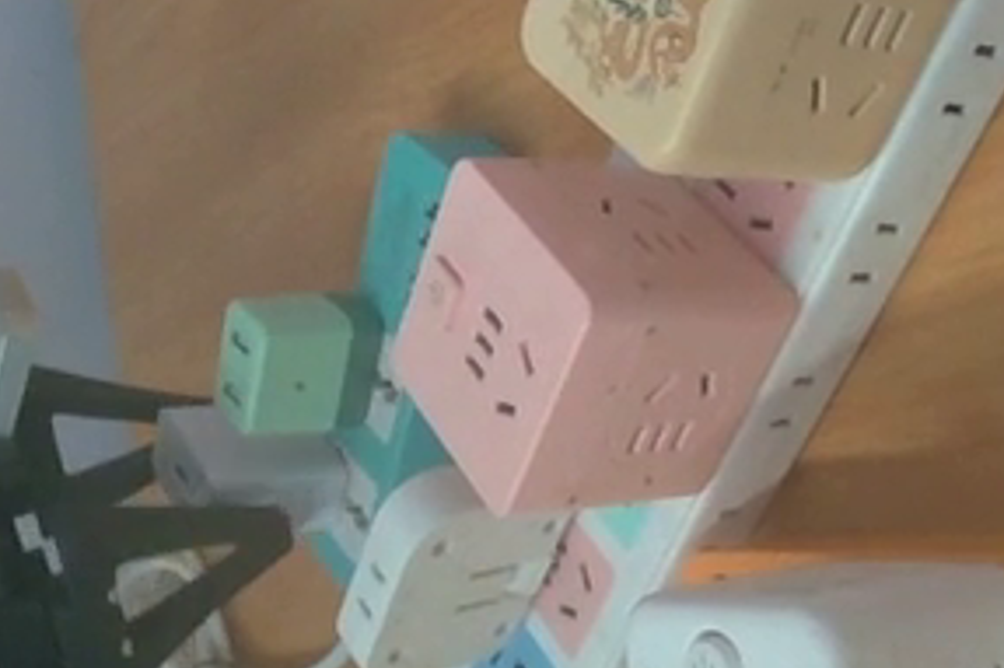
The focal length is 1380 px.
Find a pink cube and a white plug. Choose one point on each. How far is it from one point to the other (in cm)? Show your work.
Pink cube: at (592, 330), depth ≈ 27.1 cm
White plug: at (453, 575), depth ≈ 35.3 cm
Gap across the image ≈ 6.2 cm
Depth gap = 35.3 − 27.1 = 8.2 cm
Straight-line distance = √(gap across the image² + depth gap²) = √(6.2² + 8.2²) = 10.3 cm
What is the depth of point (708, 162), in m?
0.254
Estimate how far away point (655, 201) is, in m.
0.310
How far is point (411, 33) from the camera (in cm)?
47.1
